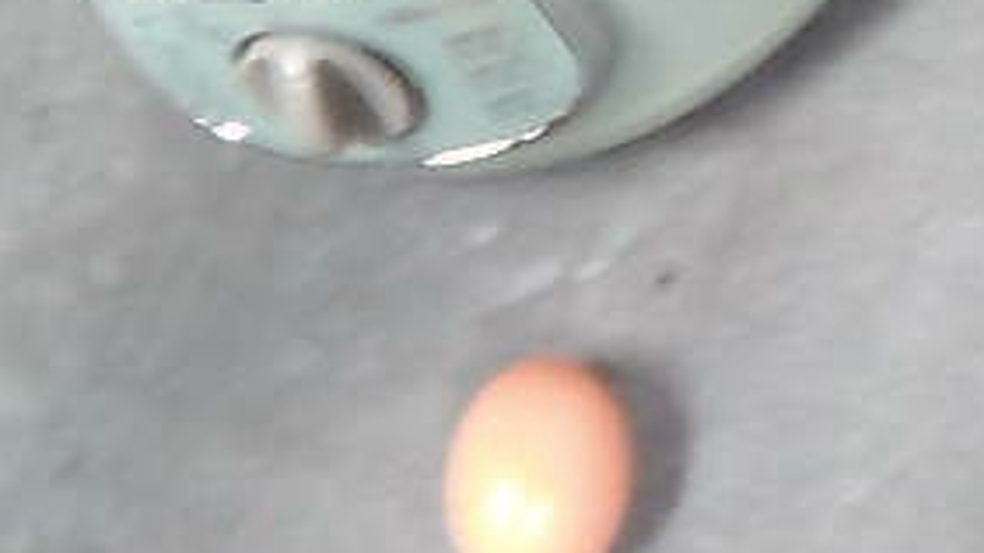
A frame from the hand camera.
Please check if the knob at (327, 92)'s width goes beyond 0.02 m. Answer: Yes
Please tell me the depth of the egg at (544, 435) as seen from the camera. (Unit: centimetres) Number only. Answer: 36.7
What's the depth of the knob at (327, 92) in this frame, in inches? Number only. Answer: 13.7
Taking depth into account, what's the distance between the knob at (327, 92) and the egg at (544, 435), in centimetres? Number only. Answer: 9.2
